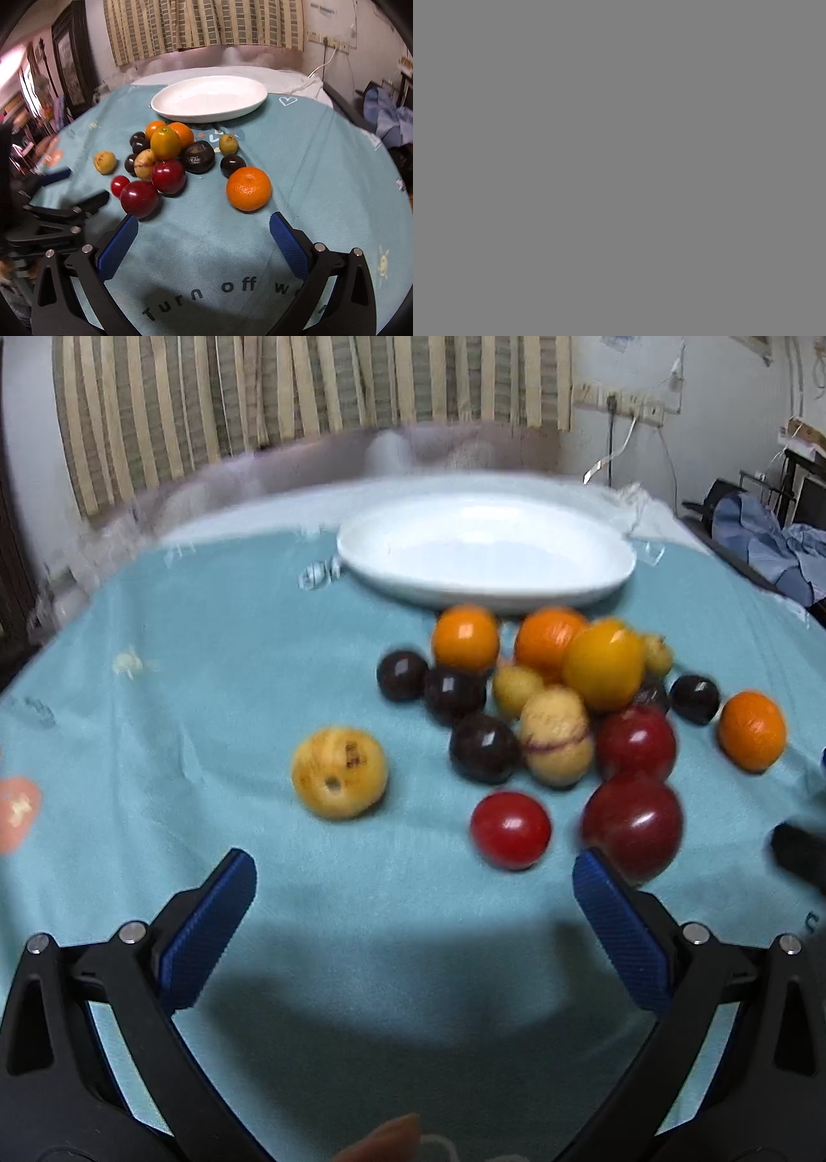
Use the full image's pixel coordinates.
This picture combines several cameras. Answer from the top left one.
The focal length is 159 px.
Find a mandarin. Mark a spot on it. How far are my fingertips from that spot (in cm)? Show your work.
Where the fingertips would meet: pixel (205, 212), depth ~ 12.9 cm
Mandarin: pixel (249, 188), depth ~ 13.7 cm
Forward = object depth - fingertip depth = 13.7 - 12.9 = 0.8 cm
Right of the fingertips ~ 3.9 cm
Down from the fingertips ~ -1.9 cm
Straight-line distance = sqrt(forward**2 + right**2 + down**2) = sqrt(0.8**2 + 3.9**2 + (-1.9)**2) = 4.4 cm
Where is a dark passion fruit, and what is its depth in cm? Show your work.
Location: (200, 156)
Edges: (190, 145), (208, 171)
Apparent size = sqrt((208 - 190)**2 + (171 - 145)**2) = 32 px
True size ~ 4.0 cm
Depth = focal length * true size / apparent size = 159 * 4.0 / 32 = 19.9 cm
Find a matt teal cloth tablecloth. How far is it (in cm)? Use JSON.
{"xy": [297, 155], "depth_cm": 17.7}
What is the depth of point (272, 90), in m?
0.333
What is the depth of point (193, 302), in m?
0.092
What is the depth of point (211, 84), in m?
0.396
